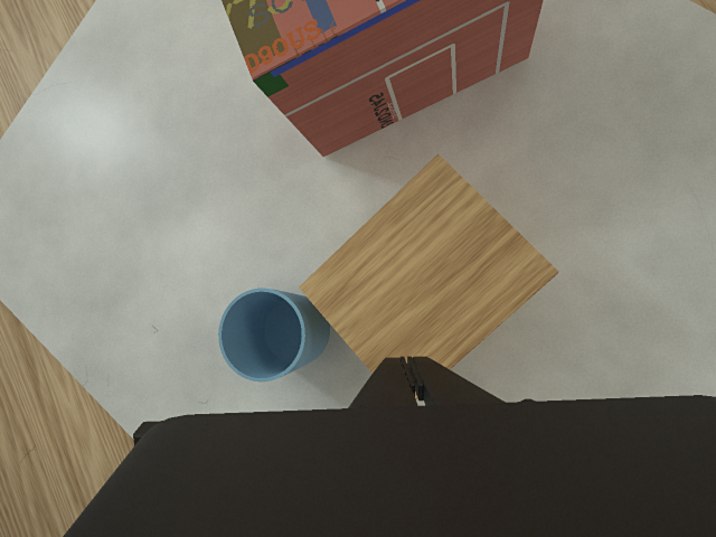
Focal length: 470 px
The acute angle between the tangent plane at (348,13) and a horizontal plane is 0°.
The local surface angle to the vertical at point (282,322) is 90°.
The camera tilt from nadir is 13°.
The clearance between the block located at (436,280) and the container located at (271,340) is 6 mm.
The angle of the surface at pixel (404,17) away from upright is 0°.
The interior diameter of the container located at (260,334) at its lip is 37 mm.
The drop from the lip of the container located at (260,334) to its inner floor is 42 mm.
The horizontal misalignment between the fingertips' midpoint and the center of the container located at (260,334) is 67 mm.
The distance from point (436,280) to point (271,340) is 102 mm.
